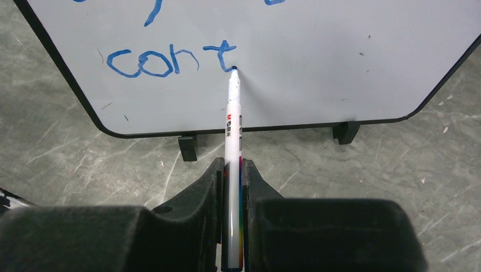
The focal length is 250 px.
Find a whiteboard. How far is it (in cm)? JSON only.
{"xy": [341, 60], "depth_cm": 17.9}
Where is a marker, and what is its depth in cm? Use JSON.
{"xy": [232, 127], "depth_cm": 13.5}
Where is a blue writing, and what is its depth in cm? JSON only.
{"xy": [224, 48], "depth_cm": 16.1}
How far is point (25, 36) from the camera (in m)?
0.231
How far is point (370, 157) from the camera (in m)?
0.276
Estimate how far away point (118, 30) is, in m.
0.145
